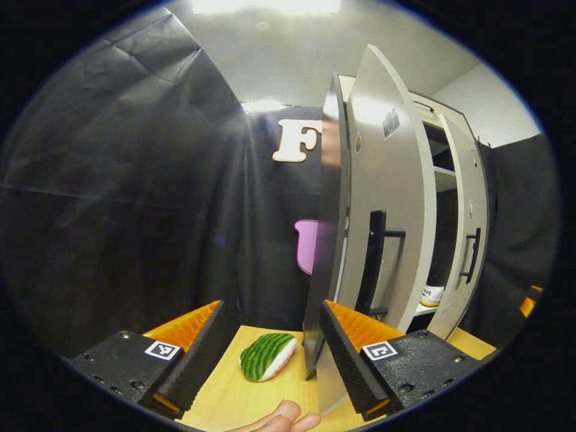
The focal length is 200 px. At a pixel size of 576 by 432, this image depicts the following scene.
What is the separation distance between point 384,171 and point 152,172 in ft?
1.535

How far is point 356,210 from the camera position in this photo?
0.346 meters

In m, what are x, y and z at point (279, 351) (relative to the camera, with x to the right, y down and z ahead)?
(-0.016, 0.475, 0.453)

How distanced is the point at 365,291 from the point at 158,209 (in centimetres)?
47.4

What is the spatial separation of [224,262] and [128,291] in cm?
51.6

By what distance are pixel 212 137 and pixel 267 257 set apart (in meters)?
0.663

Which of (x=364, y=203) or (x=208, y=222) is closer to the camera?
(x=364, y=203)

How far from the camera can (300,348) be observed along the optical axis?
1.967ft

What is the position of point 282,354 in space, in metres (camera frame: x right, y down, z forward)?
(-0.005, 0.494, 0.454)

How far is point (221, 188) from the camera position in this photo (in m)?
0.811

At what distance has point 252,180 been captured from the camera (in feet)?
3.093

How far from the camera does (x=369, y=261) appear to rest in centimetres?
17.4

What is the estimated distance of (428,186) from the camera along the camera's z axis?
0.136m

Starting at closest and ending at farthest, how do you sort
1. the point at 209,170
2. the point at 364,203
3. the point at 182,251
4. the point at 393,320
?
the point at 393,320 → the point at 364,203 → the point at 182,251 → the point at 209,170

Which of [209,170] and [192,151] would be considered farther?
[209,170]

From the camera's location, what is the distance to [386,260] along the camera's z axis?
19.8 cm

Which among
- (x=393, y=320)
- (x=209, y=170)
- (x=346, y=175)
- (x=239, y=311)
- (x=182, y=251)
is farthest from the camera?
(x=239, y=311)

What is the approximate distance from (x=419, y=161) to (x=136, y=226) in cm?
49.7

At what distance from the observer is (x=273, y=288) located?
0.908 metres

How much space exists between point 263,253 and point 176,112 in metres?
0.775

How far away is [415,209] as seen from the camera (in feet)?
0.498

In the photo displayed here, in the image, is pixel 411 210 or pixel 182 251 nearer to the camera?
pixel 411 210

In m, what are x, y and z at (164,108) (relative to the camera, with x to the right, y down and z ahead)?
(-0.308, -0.316, 0.338)
